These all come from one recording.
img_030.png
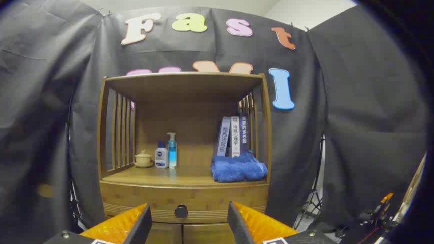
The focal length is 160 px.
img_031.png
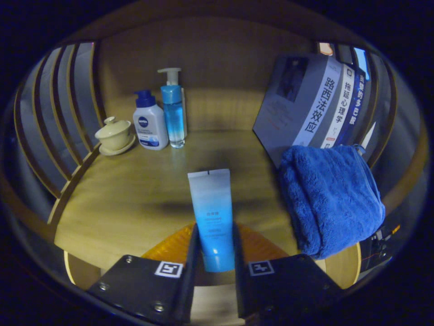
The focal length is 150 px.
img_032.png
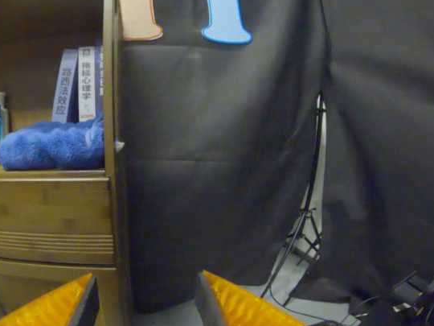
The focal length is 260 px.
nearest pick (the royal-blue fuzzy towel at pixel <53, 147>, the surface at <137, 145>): the royal-blue fuzzy towel at pixel <53, 147>
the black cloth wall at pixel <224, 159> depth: 80.3 cm
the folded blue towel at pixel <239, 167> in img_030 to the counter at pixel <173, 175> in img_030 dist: 24.4 cm
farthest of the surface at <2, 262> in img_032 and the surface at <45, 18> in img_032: the surface at <45, 18> in img_032
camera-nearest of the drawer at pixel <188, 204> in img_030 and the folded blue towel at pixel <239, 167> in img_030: the drawer
